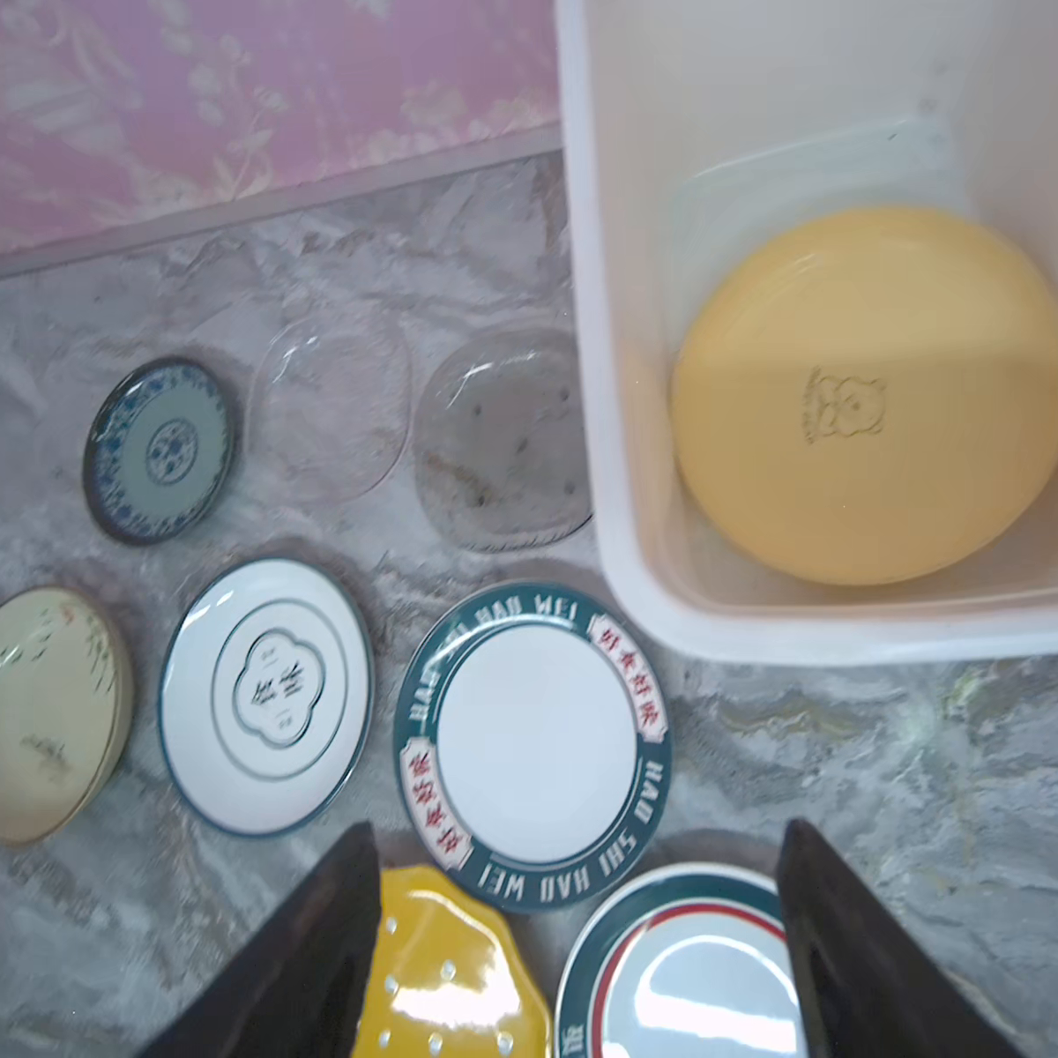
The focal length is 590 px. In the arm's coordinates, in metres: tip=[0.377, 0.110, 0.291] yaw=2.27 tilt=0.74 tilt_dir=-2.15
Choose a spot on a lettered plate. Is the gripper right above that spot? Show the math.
Lettered plate: at (531, 721)
Where the gripper would land: (691, 721)
Offset right in the picture ≈ -0.101 m
Offset up in the picture ≈ -0.002 m
Picture right, in the arm's axes = (cos(yaw), sin(yaw)) = (cos(2.27), sin(2.27)) = (-0.644, 0.765)
Picture up, in the arm's axes = (-sin(yaw), cos(yaw)) = (-0.765, -0.644)
Move = offset right · picture right + offset up · picture up = -0.101 · (-0.644, 0.765) + (-0.002) · (-0.765, -0.644) = (0.067, -0.076) m
Goal = tip + move = (0.377, 0.110) + (0.067, -0.076) = (0.444, 0.034) m
Distance to move = √(0.067² + (-0.076)²) = 0.101 m
Lined up (within 0.02 m)? 0.101 ≥ 0.02, so no
